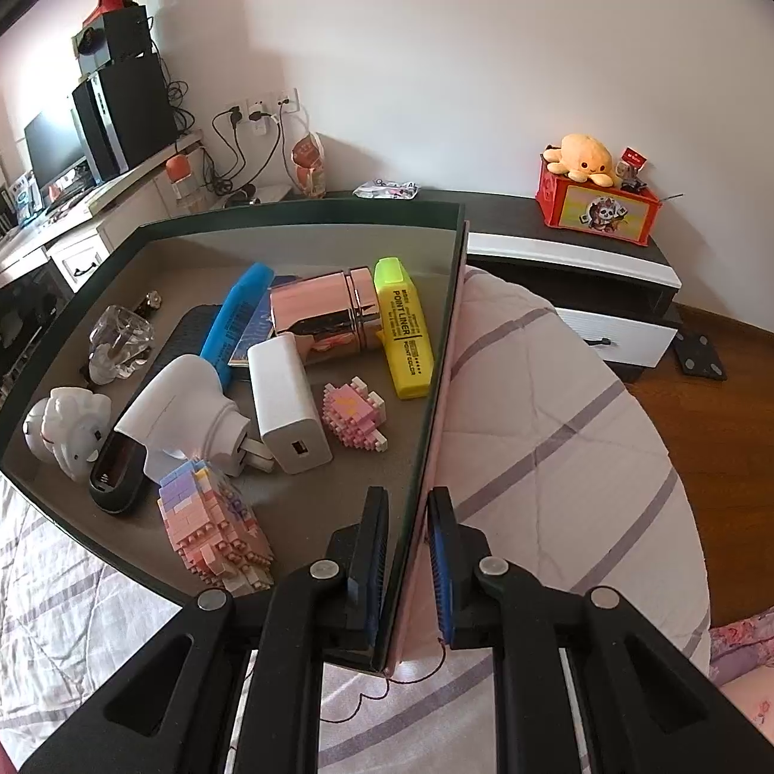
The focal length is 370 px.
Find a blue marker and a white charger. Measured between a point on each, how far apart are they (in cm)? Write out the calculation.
Blue marker: at (236, 322), depth ≈ 20.0 cm
White charger: at (287, 405), depth ≈ 13.8 cm
Gap across the image ≈ 7.5 cm
Depth gap = 20.0 − 13.8 = 6.2 cm
Distance = √(gap across the image² + depth gap²) = √(7.5² + 6.2²) = 9.7 cm
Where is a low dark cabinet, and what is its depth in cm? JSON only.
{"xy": [579, 250], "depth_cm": 80.3}
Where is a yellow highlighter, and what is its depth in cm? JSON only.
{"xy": [406, 328], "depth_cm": 19.5}
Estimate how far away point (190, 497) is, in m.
0.106
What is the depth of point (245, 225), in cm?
23.1
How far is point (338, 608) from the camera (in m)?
0.069
